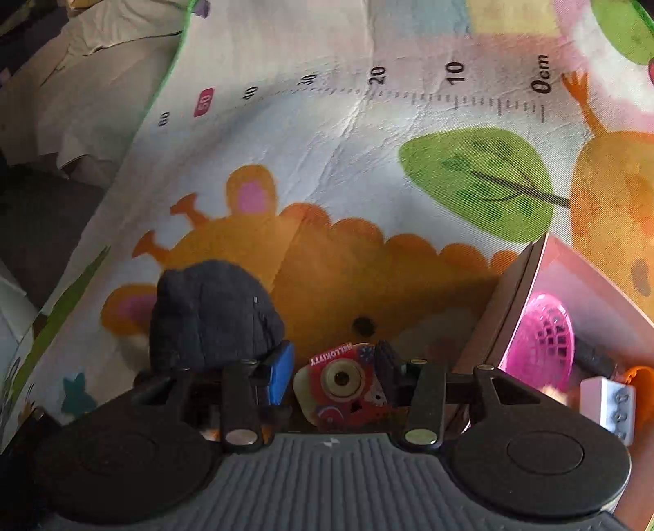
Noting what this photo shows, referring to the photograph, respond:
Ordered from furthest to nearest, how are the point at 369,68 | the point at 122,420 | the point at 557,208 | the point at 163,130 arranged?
1. the point at 163,130
2. the point at 369,68
3. the point at 557,208
4. the point at 122,420

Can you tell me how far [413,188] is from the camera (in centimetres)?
24.4

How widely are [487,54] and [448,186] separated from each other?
0.17 metres

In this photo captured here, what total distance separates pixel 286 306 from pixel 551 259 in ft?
0.57

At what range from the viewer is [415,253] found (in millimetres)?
216

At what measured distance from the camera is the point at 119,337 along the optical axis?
0.581ft

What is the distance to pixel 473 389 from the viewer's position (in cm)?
8.2

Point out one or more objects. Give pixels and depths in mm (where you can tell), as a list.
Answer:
- colourful play mat [367,143]: 271 mm
- pink basket [540,343]: 159 mm
- white adapter [609,404]
- pink cardboard box [527,293]: 130 mm
- dark grey plush toy [207,318]

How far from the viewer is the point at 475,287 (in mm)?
202

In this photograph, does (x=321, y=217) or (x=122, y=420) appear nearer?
(x=122, y=420)

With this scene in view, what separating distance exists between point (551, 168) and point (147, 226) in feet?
1.30

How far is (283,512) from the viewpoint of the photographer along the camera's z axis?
0.118ft

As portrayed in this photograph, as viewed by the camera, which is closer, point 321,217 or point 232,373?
point 232,373

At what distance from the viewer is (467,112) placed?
0.901 ft

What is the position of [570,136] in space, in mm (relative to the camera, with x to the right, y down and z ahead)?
(246, -143, 215)

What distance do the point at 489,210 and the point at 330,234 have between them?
0.14 m

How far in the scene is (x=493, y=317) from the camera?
16.2 cm

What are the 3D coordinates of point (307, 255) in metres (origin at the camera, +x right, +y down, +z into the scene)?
(-0.016, -0.014, 0.214)
